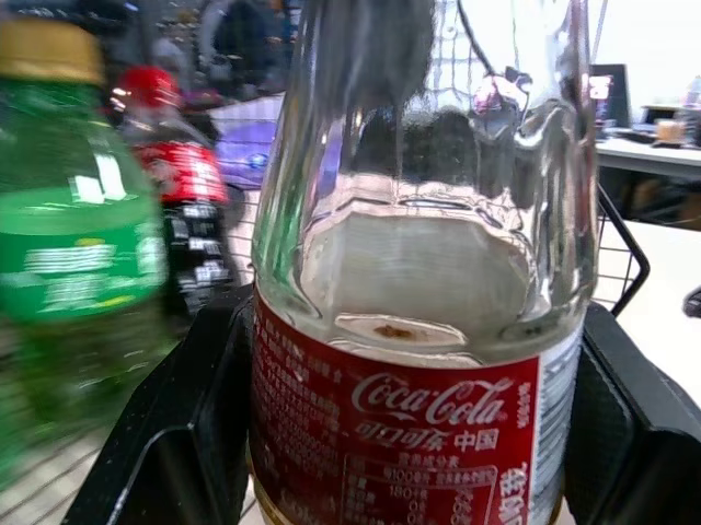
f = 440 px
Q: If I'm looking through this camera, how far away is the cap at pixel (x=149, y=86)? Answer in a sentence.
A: The camera is separated from the cap at pixel (x=149, y=86) by 24.6 cm.
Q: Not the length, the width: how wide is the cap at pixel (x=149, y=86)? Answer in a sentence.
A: The width across the cap at pixel (x=149, y=86) works out to 3.2 cm.
